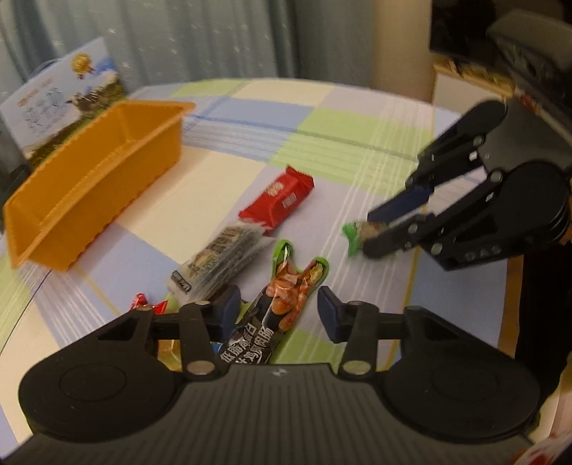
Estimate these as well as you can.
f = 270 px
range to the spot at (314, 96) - 38.9 centimeters.
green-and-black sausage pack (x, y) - (286, 286)
